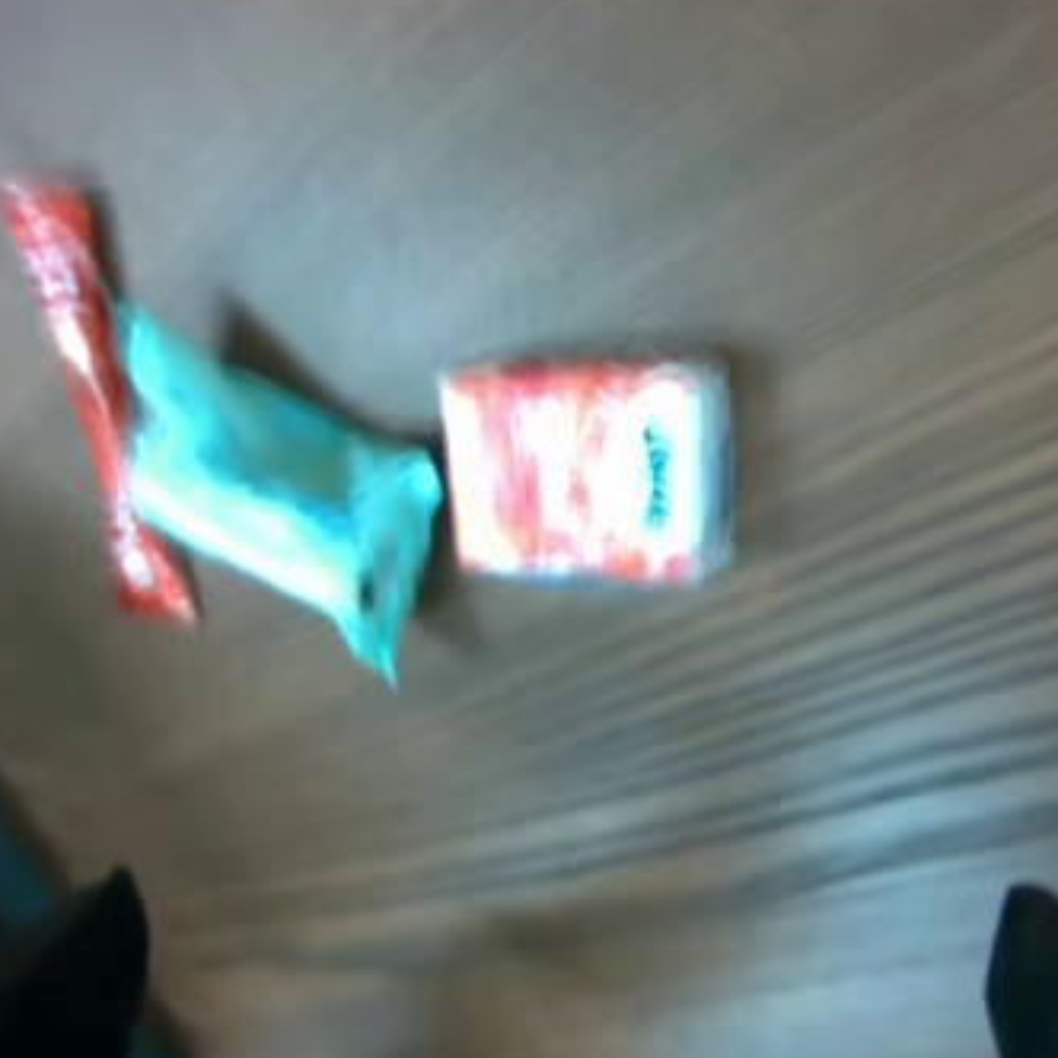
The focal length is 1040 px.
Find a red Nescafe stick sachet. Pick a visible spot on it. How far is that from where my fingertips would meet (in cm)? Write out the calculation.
Where the fingertips would meet: at (564, 931), depth ≈ 9.5 cm
Red Nescafe stick sachet: at (43, 205), depth ≈ 34.4 cm
Forward = object depth − fingertip depth = 34.4 − 9.5 = 24.9 cm
Right of the fingertips ≈ -17.5 cm
Down from the fingertips ≈ -15.1 cm
Distance = √(forward² + right² + down²) = √(24.9² + (-17.5)² + (-15.1)²) = 34.0 cm
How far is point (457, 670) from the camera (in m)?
0.35
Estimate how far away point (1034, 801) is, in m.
0.27
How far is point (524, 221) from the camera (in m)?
0.28
